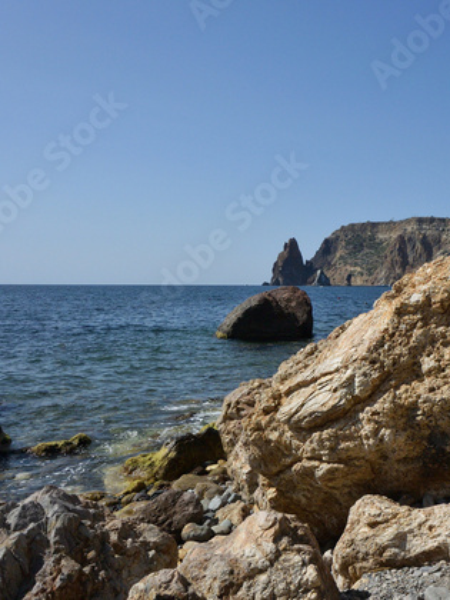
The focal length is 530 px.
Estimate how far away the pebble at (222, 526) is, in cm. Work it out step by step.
Opposite edges: (214, 533), (232, 523)
True size ~ 29.5 cm
Size in pixels = sqrt((232 - 214)**2 + (533 - 523)**2) = 21 px
Distance from the camera = focal length * true size / size in pixels = 530 * 29.5 / 21 = 744.5 cm
